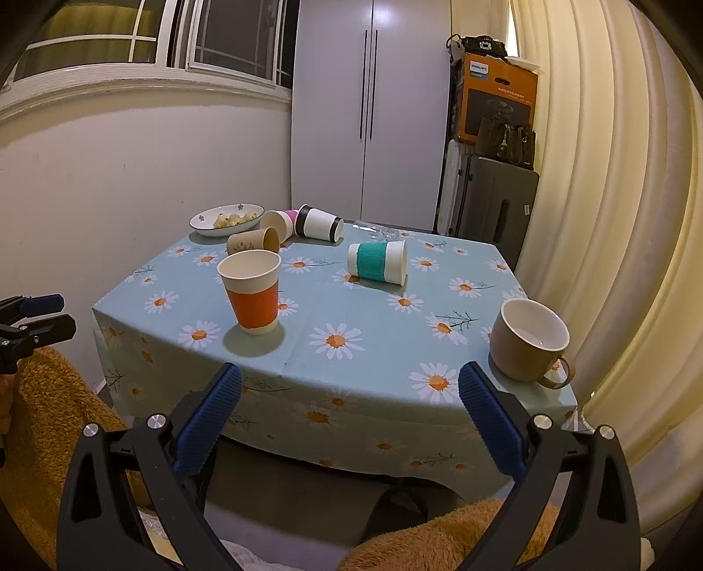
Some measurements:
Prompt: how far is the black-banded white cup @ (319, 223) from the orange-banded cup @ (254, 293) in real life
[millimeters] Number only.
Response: 309

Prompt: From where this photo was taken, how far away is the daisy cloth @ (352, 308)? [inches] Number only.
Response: 15.5

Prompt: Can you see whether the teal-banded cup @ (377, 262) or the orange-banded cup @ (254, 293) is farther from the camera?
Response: teal-banded cup

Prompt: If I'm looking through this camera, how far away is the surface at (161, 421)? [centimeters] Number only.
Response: 6.2

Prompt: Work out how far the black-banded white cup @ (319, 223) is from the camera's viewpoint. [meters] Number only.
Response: 0.563

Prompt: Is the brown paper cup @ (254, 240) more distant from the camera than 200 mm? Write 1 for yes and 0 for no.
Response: 1

